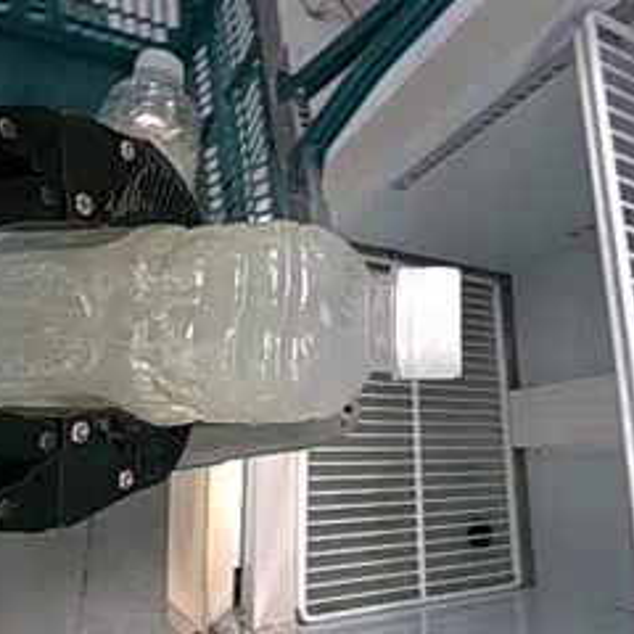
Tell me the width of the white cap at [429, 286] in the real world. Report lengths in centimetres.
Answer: 1.7 cm
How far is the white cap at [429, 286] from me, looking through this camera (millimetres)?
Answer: 150 mm
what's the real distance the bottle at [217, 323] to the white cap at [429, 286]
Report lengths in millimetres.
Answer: 55 mm
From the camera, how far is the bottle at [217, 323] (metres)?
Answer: 0.143 m
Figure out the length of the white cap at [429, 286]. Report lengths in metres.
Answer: 0.030 m
